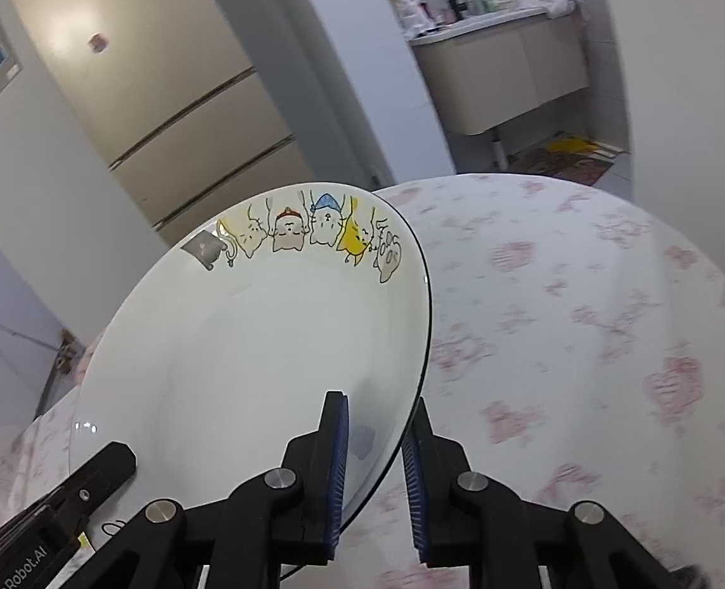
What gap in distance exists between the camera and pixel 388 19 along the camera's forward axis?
104.5 centimetres

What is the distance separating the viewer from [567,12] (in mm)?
1137

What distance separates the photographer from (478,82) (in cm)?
124.8

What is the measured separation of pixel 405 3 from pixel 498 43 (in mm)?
376

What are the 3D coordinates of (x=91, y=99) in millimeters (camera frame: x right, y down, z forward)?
(-783, -570, 818)

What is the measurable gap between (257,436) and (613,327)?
9.53 inches

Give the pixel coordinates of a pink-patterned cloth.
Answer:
(590, 339)

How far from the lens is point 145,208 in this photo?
1050mm

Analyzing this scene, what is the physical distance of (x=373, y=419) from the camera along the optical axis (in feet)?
0.41

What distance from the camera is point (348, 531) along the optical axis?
212mm

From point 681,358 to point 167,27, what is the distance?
1.26 meters

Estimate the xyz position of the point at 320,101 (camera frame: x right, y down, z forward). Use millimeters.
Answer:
(-184, -855, 1561)

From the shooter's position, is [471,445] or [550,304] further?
[550,304]

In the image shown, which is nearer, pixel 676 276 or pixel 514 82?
pixel 676 276

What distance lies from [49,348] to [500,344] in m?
3.71

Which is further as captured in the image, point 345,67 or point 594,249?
point 345,67

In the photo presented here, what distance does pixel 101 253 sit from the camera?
4.959 feet

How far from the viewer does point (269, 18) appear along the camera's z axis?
129.5cm
